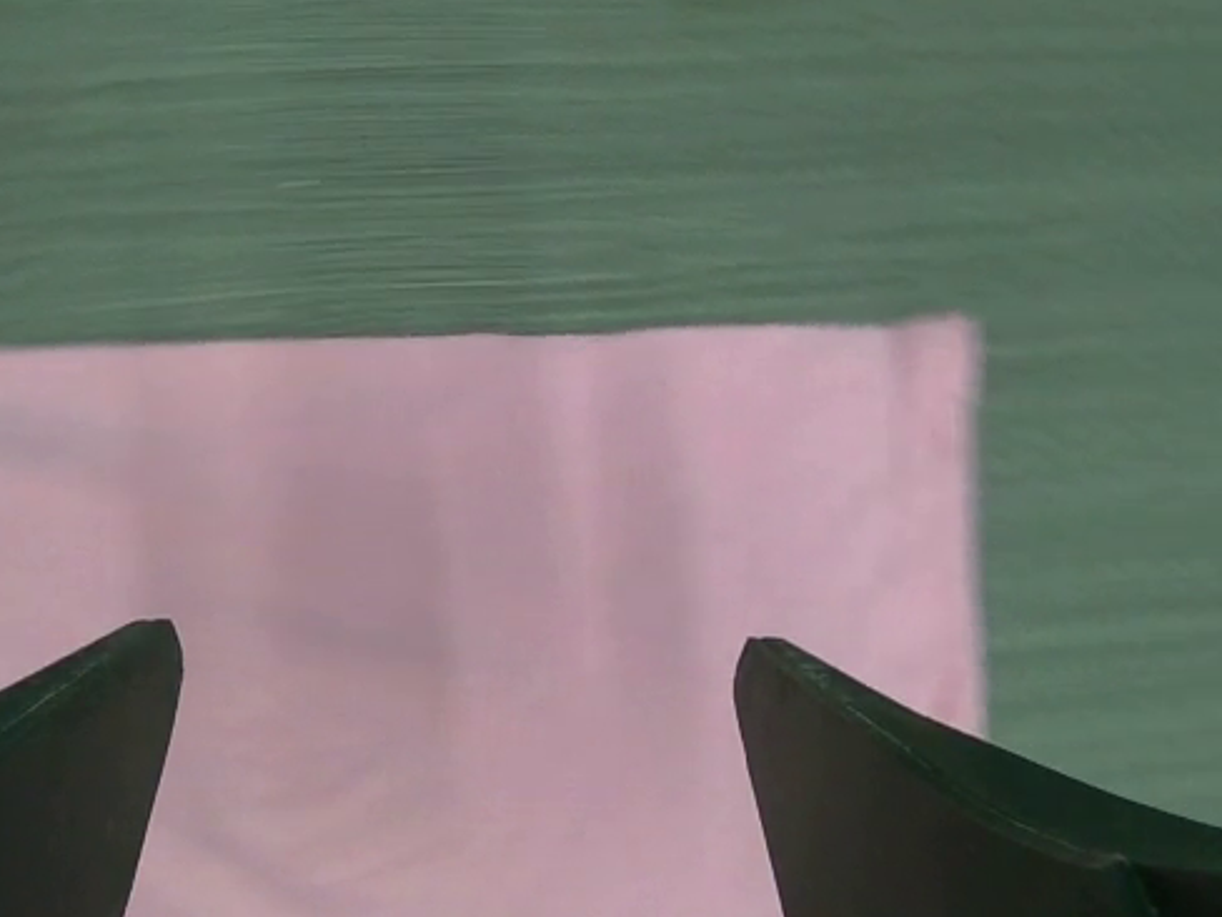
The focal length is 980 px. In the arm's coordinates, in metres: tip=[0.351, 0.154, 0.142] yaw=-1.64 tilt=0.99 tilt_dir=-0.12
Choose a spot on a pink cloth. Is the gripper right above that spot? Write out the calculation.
Pink cloth: at (469, 572)
Spot straight below the gripper: (423, 658)
Error right in the picture ≈ 0.012 m
Error up in the picture ≈ 0.024 m
Picture right, in the arm's axes = (cos(yaw), sin(yaw)) = (cos(-1.64), sin(-1.64)) = (-0.069, -0.998)
Picture up, in the arm's axes = (-sin(yaw), cos(yaw)) = (0.998, -0.069)
Move = error right × picture right + error up × picture up = 0.012 × (-0.069, -0.998) + 0.024 × (0.998, -0.069) = (0.023, -0.014) m
New position = tip + move = (0.351, 0.154) + (0.023, -0.014) = (0.374, 0.140) m
Length of the move = √(0.023² + (-0.014)²) = 0.027 m
Lined up (within 0.02 m)? 0.027 ≥ 0.02, so no
